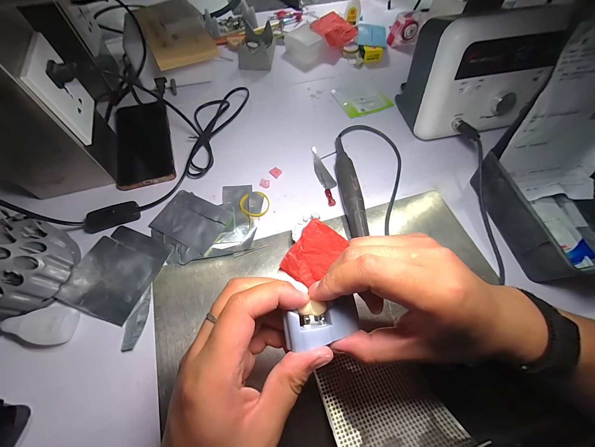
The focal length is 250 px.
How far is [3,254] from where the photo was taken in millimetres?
247

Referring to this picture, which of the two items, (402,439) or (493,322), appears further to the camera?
(402,439)

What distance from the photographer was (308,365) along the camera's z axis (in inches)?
6.28

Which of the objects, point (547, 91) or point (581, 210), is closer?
point (547, 91)

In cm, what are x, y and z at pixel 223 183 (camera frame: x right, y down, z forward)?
(-10.8, -5.8, 37.1)

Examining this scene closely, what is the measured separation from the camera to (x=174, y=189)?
1.186 ft

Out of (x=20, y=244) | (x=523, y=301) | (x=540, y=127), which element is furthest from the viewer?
(x=540, y=127)

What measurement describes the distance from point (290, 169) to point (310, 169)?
3.0cm

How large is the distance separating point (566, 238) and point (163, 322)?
51.0 cm

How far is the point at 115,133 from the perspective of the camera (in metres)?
0.401

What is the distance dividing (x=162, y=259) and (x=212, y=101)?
0.289 m

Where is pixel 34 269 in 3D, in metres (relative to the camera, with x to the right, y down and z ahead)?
(-0.270, 0.047, 0.260)

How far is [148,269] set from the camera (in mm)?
304

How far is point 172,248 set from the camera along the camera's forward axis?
31.8 cm

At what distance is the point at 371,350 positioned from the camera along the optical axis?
0.560 feet

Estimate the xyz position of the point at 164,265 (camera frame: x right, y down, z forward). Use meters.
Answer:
(-0.162, 0.051, 0.309)

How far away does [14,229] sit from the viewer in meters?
0.260

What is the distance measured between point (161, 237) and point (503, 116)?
522mm

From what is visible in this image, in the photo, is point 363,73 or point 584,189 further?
point 363,73

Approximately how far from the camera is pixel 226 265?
1.016 feet

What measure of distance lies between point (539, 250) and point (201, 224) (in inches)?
15.79

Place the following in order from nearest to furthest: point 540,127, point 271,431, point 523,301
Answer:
1. point 271,431
2. point 523,301
3. point 540,127

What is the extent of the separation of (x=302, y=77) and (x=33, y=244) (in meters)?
0.480
